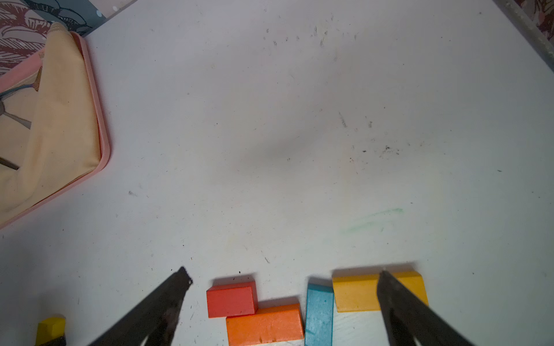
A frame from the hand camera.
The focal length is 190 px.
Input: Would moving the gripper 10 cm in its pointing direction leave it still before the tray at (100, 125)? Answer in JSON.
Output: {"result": true}
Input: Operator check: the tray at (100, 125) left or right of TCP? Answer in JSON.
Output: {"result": "left"}
